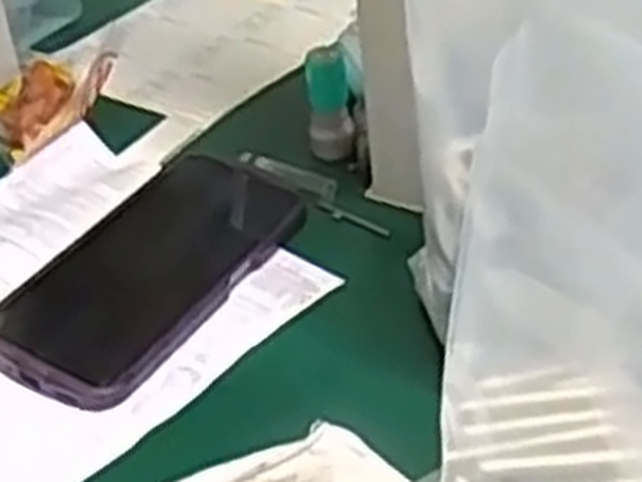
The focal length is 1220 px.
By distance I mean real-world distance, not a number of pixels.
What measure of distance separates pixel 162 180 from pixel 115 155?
63mm

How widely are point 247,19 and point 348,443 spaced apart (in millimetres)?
421

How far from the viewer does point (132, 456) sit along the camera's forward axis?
510 millimetres

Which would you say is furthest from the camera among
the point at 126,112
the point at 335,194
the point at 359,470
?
the point at 126,112

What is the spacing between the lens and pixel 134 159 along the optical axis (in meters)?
0.68

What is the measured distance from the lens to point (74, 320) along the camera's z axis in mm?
555

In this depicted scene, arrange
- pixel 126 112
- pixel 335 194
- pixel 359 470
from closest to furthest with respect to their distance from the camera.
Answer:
1. pixel 359 470
2. pixel 335 194
3. pixel 126 112

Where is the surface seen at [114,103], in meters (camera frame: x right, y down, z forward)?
(-0.123, -0.082, 0.726)

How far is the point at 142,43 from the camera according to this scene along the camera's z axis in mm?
805

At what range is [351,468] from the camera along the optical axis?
0.49m

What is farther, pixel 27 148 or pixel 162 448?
pixel 27 148

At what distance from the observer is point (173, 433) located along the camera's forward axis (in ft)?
1.70

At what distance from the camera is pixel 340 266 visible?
602 millimetres

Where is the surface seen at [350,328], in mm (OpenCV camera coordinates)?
(14, 41, 572)

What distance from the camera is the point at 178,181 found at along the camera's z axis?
636mm

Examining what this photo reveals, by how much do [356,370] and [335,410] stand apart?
0.081 ft

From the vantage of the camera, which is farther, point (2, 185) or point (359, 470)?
point (2, 185)

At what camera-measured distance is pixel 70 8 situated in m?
0.83

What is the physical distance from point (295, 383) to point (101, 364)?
86 mm

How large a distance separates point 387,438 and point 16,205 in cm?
25.0

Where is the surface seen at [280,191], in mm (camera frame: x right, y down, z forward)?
(-21, -26, 637)

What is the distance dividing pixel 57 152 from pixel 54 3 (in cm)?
17.9
